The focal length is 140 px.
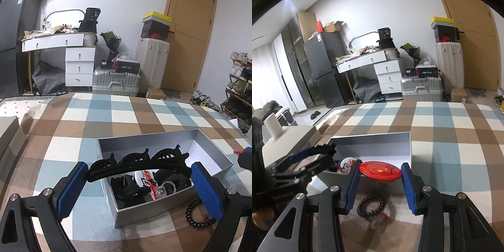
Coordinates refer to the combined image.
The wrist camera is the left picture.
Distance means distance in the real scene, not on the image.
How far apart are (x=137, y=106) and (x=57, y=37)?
1373mm

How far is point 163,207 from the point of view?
0.129 meters

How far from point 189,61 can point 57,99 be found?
7.078 ft

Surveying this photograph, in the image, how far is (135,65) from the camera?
4.005 feet

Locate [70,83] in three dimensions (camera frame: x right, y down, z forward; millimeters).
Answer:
(-669, -502, 1451)

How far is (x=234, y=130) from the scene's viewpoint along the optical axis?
0.386 meters

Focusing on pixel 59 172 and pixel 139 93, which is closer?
pixel 59 172

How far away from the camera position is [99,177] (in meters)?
0.105

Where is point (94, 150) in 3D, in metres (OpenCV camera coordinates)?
(-0.058, 0.043, 0.237)

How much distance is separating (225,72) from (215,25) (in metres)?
0.936

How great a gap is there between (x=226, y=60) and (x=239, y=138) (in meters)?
1.777

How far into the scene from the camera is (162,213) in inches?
5.81

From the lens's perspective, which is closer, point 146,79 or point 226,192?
point 226,192

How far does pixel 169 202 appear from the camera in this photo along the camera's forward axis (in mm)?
125

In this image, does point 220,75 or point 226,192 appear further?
point 220,75

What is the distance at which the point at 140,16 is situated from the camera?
1397 mm

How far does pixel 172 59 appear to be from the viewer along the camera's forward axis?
1.818 meters
